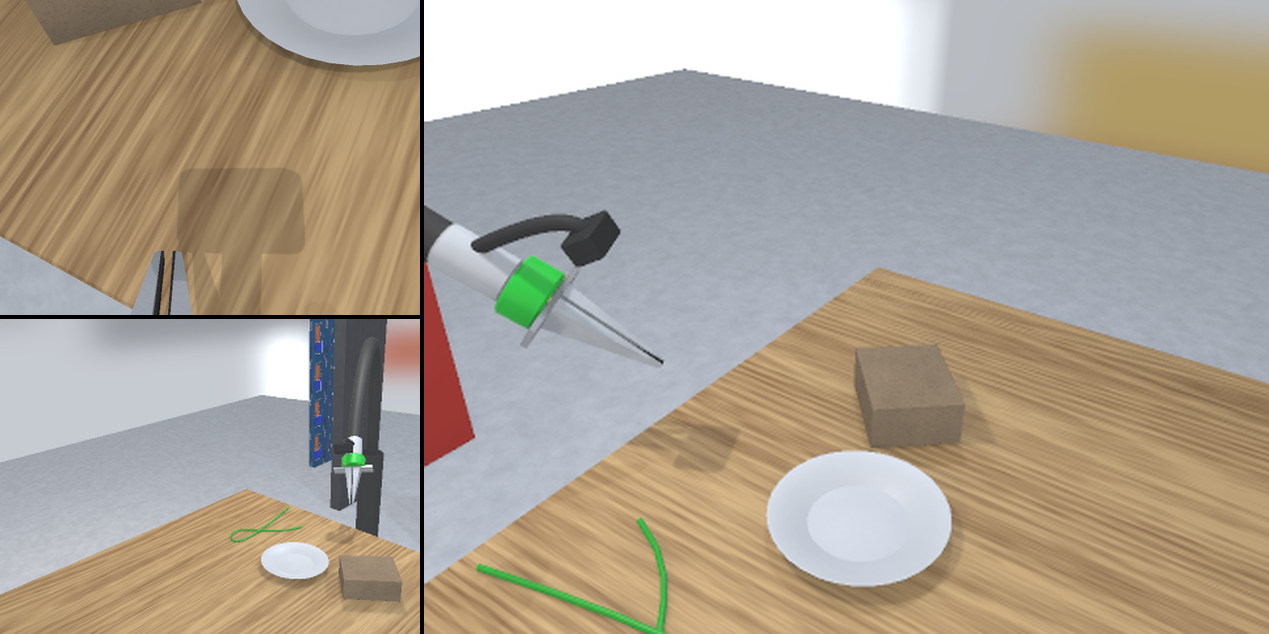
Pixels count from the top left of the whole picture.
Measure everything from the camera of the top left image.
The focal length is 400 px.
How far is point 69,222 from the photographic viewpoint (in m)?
0.225

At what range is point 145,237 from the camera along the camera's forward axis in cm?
21.5

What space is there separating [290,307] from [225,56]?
0.162 metres

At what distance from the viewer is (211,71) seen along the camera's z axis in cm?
26.4

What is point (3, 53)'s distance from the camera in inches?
11.58

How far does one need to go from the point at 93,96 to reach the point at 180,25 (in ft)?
0.265

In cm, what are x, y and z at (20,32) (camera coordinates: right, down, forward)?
(-14.4, -9.5, 30.2)

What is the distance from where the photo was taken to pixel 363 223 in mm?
207

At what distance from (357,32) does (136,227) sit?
183mm

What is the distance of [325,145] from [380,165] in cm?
3.1

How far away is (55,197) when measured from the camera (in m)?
0.233

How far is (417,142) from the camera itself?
0.224m

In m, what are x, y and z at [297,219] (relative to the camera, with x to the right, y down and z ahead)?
(0.046, 0.033, 0.211)

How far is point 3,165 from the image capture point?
0.814 ft
